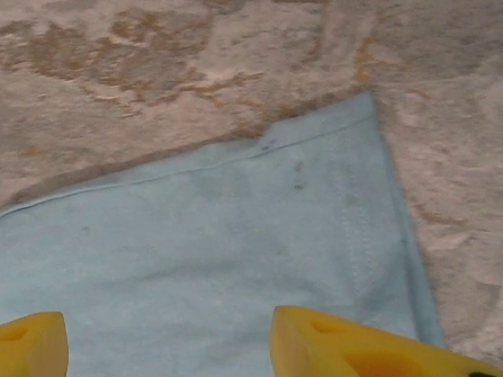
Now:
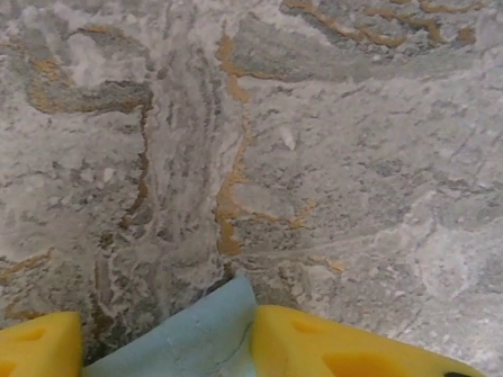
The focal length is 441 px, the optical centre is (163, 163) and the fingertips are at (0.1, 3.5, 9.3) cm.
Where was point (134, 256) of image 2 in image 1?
[308, 77]
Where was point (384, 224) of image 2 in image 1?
[460, 73]
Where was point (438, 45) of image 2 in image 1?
out of view
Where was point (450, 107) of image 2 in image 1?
out of view
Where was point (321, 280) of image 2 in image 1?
[414, 102]
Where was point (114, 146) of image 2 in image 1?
[305, 20]
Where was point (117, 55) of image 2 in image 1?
out of view
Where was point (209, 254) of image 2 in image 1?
[349, 81]
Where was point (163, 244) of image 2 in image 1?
[324, 73]
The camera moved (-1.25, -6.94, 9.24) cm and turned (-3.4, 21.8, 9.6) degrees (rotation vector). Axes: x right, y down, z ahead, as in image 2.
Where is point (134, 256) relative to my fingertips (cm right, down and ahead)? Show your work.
Same point in image 1: (308, 77)
Lens distortion: small
Corrected for the turn = (308, 77) rotated by (3.4, -21.8, -9.6) degrees = (119, 45)
Disparity in y = 45 − 256 = -211 px
Pixels from centre = 45 − 163 = -118 px
Depth = (focal length × move down − pixels from centre × move ahead) / disparity = (441 × (-6.94) − (-118) × 9.24) / (-211) = (-3060.54 − (-1090.32)) / (-211) = -1970.22 / (-211) = 9.3 cm
Right of the camera = (x − centre x) × depth / focal length = (134 − 163) × 9.3 / 441 = -0.6 cm
Down from the camera = (y − centre y) × depth / focal length = (256 − 163) × 9.3 / 441 = 2.0 cm
Offset = (right, down, depth) − fingertips = (-0.6, 2.0, 9.3) − (0.1, 3.5, 9.3) = (-0.7, -1.5, 0.0) cm
Between the fingers? maybe
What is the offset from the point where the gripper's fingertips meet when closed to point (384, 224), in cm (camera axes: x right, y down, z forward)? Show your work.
Same point in image 1: (460, 73)
Lens distortion: small
Corrected for the turn = (460, 73) rotated by (3.4, -21.8, -9.6) degrees = (244, 32)
Disparity in y = 32 − 224 = -192 px
Pixels from centre = 32 − 163 = -131 px
Depth = (focal length × move down − pixels from centre × move ahead) / disparity = (441 × (-6.94) − (-131) × 9.24) / (-192) = (-3060.54 − (-1210.44)) / (-192) = -1850.1 / (-192) = 9.6 cm
Right of the camera = (x − centre x) × depth / focal length = (384 − 163) × 9.6 / 441 = 4.8 cm
Down from the camera = (y − centre y) × depth / focal length = (224 − 163) × 9.6 / 441 = 1.3 cm
Offset = (right, down, depth) − fingertips = (4.8, 1.3, 9.6) − (0.1, 3.5, 9.3) = (4.7, -2.2, 0.3) cm
Between the fingers? maybe
